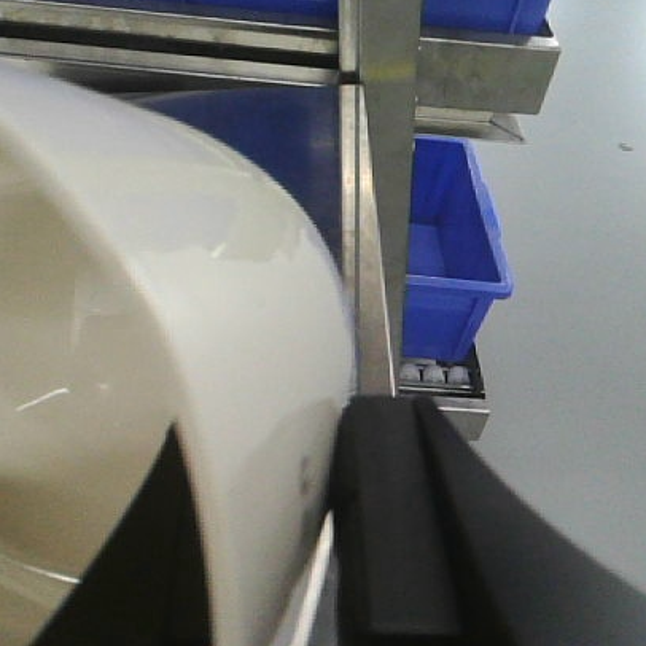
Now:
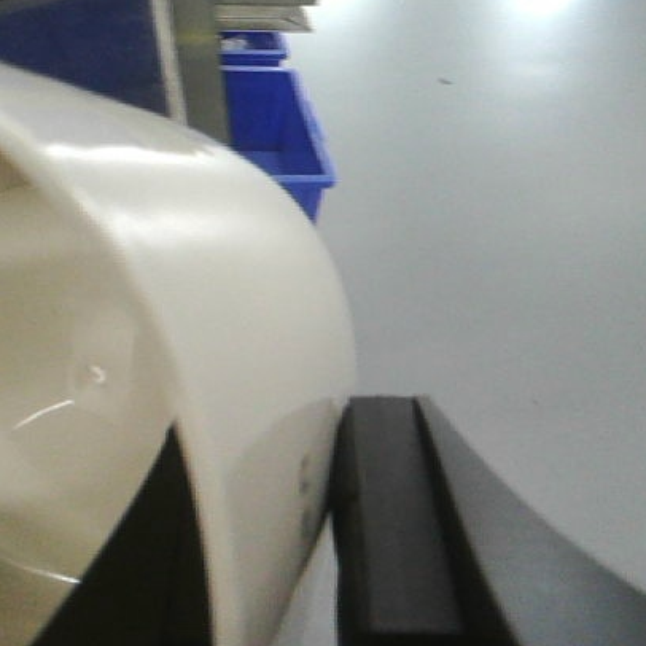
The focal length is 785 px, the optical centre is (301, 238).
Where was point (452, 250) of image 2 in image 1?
[627, 362]
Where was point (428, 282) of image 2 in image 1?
[595, 398]
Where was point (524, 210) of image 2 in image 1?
out of view
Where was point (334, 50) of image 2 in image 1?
hidden
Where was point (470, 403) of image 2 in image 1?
[636, 566]
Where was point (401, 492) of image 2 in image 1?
on the gripper
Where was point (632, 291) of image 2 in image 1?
out of view
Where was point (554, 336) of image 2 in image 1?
out of view
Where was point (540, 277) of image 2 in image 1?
out of view
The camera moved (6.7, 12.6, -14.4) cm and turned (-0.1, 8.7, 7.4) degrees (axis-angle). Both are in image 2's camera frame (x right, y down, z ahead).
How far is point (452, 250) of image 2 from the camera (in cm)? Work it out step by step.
Same point in image 1: (627, 362)
Lens distortion: small
Without the rotation = (627, 362) rotated by (0.1, -8.7, -7.4) degrees = (507, 321)
Disparity in y = 321 - 250 = 71 px
Pixels from centre = 321 - 238 = 83 px
Depth = (focal length × move down - pixels from centre × move ahead) / disparity = (785 × 12.6 - 83 × (-14.4)) / 71 = (9891 - (-1195.2)) / 71 = 11086.2 / 71 = 156.1 cm
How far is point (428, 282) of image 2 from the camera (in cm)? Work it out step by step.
Same point in image 1: (595, 398)
Lens distortion: small
Without the rotation = (595, 398) rotated by (0.1, -8.7, -7.4) degrees = (483, 359)
Disparity in y = 359 - 282 = 77 px
Pixels from centre = 359 - 238 = 121 px
Depth = (focal length × move down - pixels from centre × move ahead) / disparity = (785 × 12.6 - 121 × (-14.4)) / 77 = (9891 - (-1742.4)) / 77 = 11633.4 / 77 = 151.1 cm
